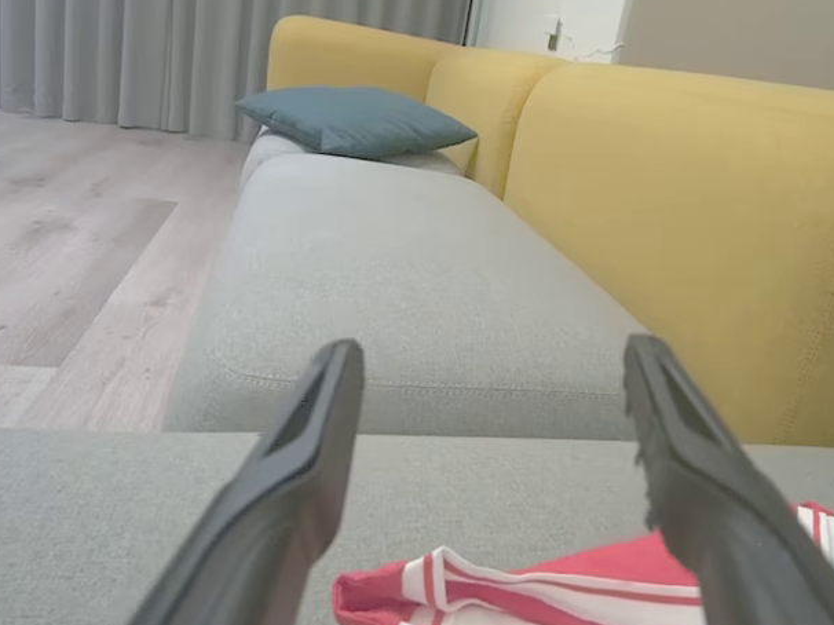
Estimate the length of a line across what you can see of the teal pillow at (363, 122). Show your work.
Physical size ≈ 52.8 cm
Edges: (259, 122), (460, 122)
Size in the image = 460 − 259 = 201 px
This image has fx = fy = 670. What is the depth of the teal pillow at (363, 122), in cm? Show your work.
Depth = focal length × physical size ÷ size in the image = 670 × 52.8 ÷ 201 = 176.0 cm
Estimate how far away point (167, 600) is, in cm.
6.4
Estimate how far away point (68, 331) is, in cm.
128.3
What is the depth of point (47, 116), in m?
3.221
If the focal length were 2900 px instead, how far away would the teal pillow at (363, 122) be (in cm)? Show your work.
Depth = focal length × physical size ÷ size in the image = 2900 × 52.8 ÷ 201 = 761.8 cm
